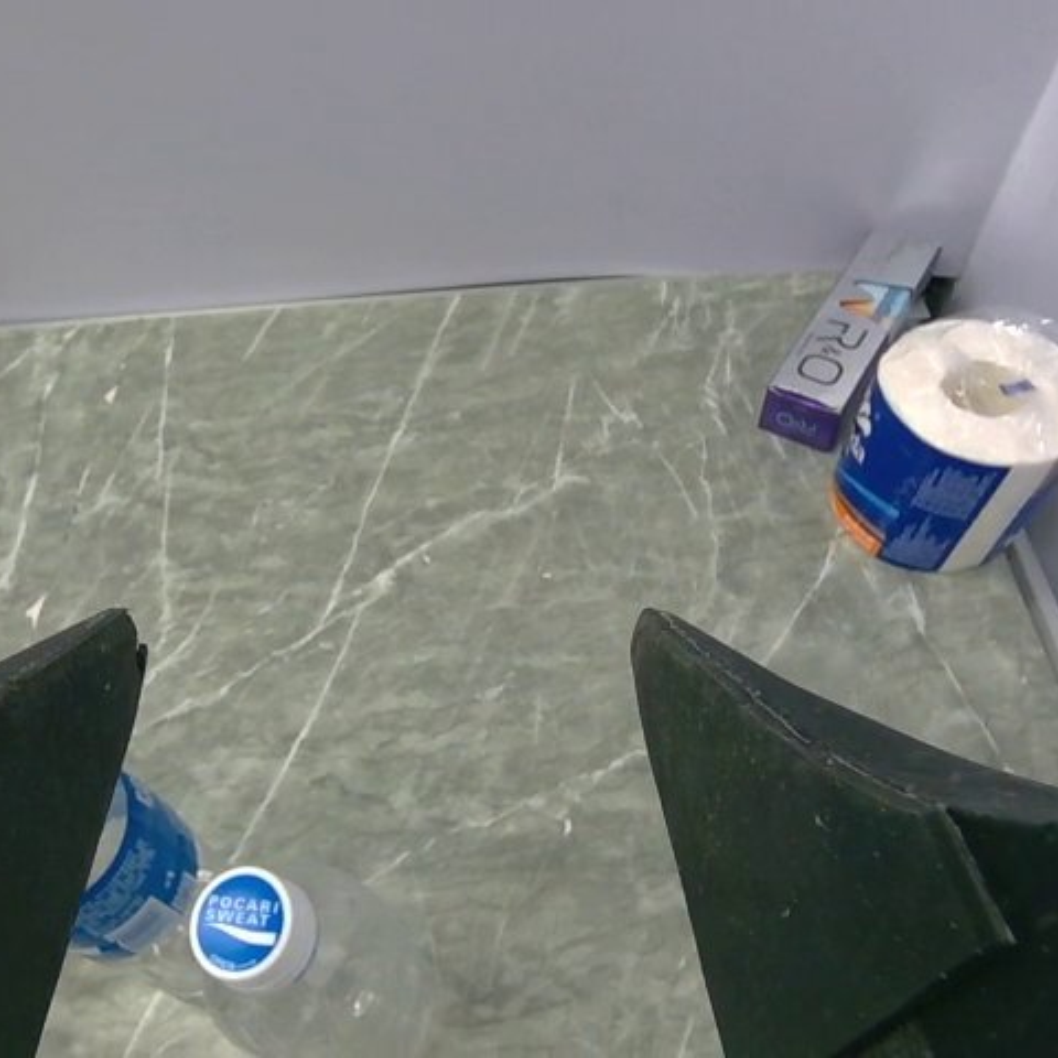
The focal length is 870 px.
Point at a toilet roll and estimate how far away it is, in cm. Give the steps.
Position in the image: (977, 408)
Opposite edges: (877, 372), (1040, 496)
Apparent size = √((1040 − 877)² + (496 − 372)²) = 205 px
True size ≈ 10.2 cm
Depth = focal length × true size ÷ apparent size = 870 × 10.2 ÷ 205 = 43.3 cm
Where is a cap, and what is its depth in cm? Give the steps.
Position in the image: (252, 920)
Opposite edges: (190, 929), (316, 929)
Apparent size = 316 − 190 = 126 px
True size ≈ 3.4 cm
Depth = focal length × true size ÷ apparent size = 870 × 3.4 ÷ 126 = 23.5 cm
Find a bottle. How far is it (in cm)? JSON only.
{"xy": [148, 871], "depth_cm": 32.6}
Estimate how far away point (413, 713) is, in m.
0.493
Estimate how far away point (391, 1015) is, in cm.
38.7
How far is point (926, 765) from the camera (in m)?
0.081
